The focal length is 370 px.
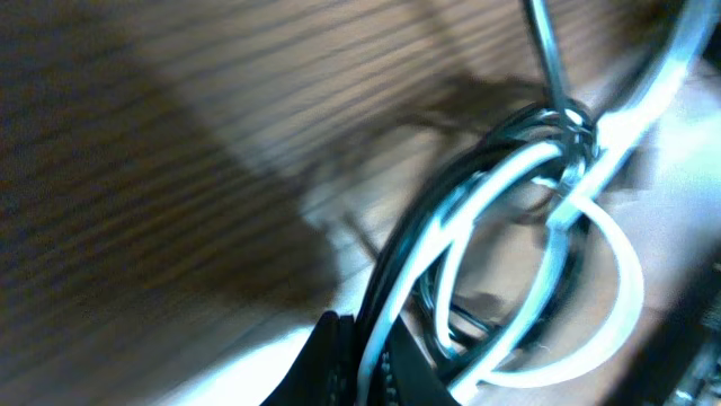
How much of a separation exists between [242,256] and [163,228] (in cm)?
1.8

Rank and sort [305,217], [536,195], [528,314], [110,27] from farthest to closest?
[536,195] → [528,314] → [305,217] → [110,27]

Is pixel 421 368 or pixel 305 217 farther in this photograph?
pixel 305 217

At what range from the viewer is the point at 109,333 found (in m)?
0.07

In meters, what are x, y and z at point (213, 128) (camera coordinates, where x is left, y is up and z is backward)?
(0.031, 0.016, -0.076)

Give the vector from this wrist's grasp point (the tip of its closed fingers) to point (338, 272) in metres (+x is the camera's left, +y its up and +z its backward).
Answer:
(0.006, 0.015, -0.007)

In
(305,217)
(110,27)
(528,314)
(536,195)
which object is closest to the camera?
(110,27)

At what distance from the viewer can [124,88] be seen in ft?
0.22

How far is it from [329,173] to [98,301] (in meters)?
0.06

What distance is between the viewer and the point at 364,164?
0.10 metres

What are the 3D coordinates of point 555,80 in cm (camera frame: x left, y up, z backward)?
(-6.9, 4.4, -12.9)

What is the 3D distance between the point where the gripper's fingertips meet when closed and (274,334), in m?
0.02

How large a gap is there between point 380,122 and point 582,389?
0.24m

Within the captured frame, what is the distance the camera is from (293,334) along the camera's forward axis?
0.325 ft

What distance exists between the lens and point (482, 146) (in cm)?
11.8

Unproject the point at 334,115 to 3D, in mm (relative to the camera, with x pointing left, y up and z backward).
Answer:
(7, 22, -90)

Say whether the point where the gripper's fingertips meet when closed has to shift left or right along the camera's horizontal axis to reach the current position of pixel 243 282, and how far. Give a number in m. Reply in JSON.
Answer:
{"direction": "left", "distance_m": 0.028}

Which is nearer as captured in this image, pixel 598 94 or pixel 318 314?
pixel 318 314

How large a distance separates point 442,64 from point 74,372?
114mm

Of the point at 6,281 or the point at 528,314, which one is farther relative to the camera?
the point at 528,314

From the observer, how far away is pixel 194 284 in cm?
8.2

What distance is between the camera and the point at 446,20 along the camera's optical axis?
102 mm

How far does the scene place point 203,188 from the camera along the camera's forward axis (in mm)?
78

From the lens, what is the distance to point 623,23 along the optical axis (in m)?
0.15

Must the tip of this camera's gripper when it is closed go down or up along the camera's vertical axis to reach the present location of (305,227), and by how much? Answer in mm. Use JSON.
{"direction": "up", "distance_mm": 28}

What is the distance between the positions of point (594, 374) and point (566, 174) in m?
0.19

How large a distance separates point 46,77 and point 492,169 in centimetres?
9.8
